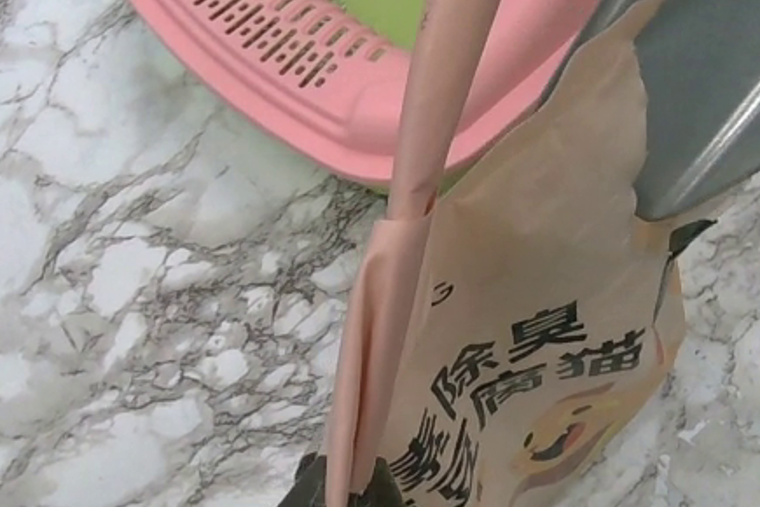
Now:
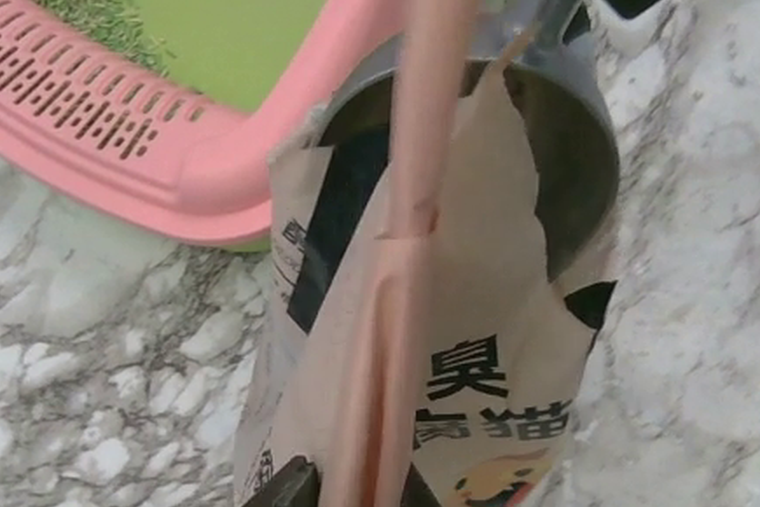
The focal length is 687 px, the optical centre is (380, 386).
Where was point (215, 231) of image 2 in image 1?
[373, 170]
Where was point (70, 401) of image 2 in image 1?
[203, 307]
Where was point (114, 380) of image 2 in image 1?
[246, 295]
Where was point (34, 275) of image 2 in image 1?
[188, 184]
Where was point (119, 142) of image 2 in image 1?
[300, 70]
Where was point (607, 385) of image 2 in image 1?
[721, 390]
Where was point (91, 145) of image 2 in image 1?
[273, 70]
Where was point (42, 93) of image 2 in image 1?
[236, 13]
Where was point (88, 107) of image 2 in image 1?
[276, 32]
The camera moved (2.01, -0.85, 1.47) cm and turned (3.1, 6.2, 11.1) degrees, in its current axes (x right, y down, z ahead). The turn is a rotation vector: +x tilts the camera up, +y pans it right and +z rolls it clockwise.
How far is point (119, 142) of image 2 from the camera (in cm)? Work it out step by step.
Match in image 1: (300, 70)
Lens distortion: small
Without the rotation = (300, 70) rotated by (-3.1, -6.2, -11.1) degrees = (170, 135)
Disparity in x = 170 - 119 = 51 px
Pixels from centre = 170 - 380 = -210 px
Depth = (focal length * move right - pixels from centre * move ahead) / disparity = (687 * 2.01 - (-210) * 1.47) / 51 = (1380.87 - (-308.7)) / 51 = 1689.57 / 51 = 33.1 cm
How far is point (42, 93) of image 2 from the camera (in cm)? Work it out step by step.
Match in image 1: (236, 13)
Lens distortion: small
Without the rotation = (236, 13) rotated by (-3.1, -6.2, -11.1) degrees = (95, 90)
Disparity in x = 95 - 42 = 53 px
Pixels from centre = 95 - 380 = -285 px
Depth = (focal length * move right - pixels from centre * move ahead) / disparity = (687 * 2.01 - (-285) * 1.47) / 53 = (1380.87 - (-418.95)) / 53 = 1799.82 / 53 = 34.0 cm
